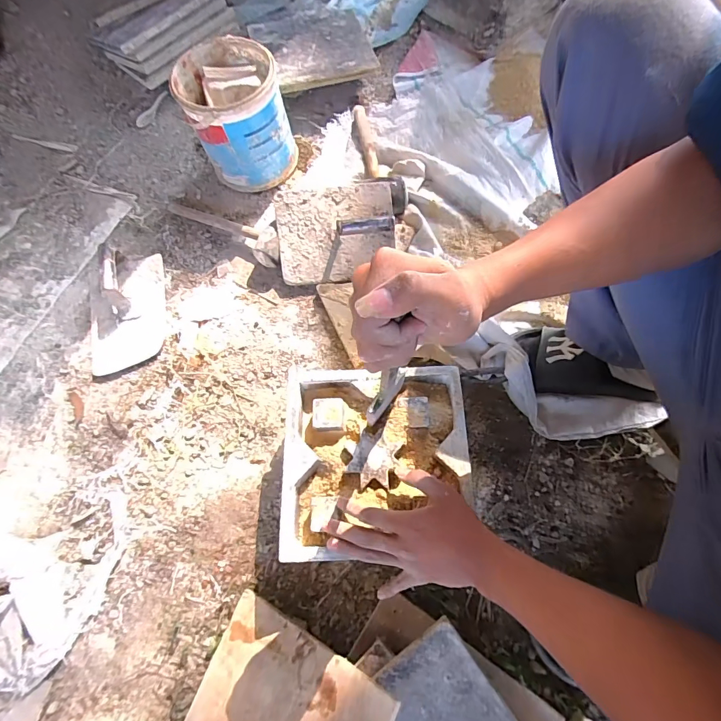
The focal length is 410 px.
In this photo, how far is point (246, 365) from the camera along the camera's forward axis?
70.8 centimetres

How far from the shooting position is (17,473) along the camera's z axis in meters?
0.68

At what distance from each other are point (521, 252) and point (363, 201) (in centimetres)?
48.1

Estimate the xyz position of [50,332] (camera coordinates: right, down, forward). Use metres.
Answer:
(-0.568, -0.053, 0.771)

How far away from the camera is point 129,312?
752 mm

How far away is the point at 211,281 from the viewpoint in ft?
2.54

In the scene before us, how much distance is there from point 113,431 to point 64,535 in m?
0.16

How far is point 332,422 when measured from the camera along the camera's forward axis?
53.0 centimetres

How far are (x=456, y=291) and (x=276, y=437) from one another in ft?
1.61

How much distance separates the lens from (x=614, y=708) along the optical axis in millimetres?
279

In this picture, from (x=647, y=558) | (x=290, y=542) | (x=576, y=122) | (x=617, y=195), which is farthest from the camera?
(x=647, y=558)

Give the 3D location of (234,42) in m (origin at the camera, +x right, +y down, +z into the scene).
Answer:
(-0.219, -0.556, 0.708)

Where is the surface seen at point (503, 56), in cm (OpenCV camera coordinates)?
(33.6, -71.0, 92.0)

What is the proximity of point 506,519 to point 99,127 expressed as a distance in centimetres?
115.7

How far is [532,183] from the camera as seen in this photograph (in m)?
0.79

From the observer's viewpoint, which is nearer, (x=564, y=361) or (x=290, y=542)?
(x=290, y=542)

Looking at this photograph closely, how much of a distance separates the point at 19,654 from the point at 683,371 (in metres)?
0.87

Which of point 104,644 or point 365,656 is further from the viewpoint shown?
point 104,644

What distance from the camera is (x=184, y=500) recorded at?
0.64 meters

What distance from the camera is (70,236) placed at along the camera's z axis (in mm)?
849

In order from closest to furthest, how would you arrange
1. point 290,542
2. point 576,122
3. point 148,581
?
point 576,122 < point 290,542 < point 148,581

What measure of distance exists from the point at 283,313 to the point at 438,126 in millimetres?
519

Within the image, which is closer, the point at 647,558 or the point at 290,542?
the point at 290,542
